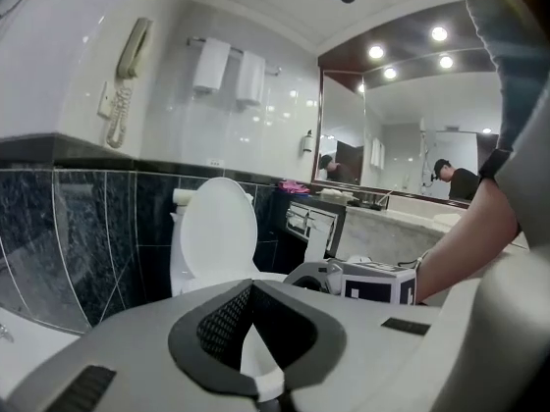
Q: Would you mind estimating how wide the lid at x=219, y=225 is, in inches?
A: Side to side, the width of the lid at x=219, y=225 is about 13.5 in.
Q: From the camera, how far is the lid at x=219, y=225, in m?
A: In camera coordinates, the lid at x=219, y=225 has a depth of 0.653 m.
